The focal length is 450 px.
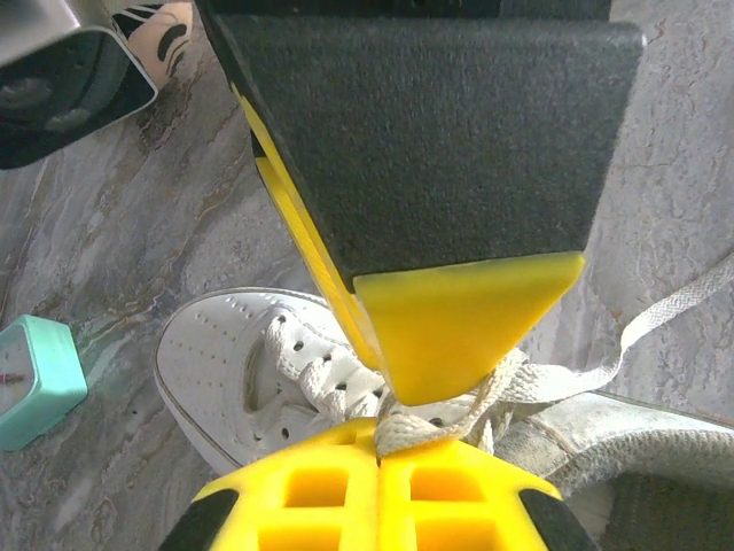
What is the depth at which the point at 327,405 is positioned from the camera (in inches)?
5.32

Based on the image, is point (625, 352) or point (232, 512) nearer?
point (232, 512)

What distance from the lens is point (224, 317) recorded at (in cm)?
19.0

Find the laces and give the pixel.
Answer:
[327, 383]

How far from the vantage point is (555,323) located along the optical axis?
20.0cm

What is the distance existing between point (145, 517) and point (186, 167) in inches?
8.61

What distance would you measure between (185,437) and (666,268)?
0.830 ft

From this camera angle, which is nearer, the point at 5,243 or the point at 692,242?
the point at 692,242

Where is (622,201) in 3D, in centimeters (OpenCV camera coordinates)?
(11.6, -3.5, 20.7)

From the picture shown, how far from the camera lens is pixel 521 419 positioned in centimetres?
10.3

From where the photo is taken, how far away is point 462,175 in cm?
5.1

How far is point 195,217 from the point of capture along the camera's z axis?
0.295 metres

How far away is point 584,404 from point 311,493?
72 mm

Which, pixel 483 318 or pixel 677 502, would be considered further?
pixel 677 502

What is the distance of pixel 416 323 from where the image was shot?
2.44 inches

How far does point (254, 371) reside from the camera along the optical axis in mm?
167

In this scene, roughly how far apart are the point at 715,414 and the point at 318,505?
0.171m

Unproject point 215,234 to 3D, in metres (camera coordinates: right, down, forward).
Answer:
(-0.100, -0.026, 0.284)
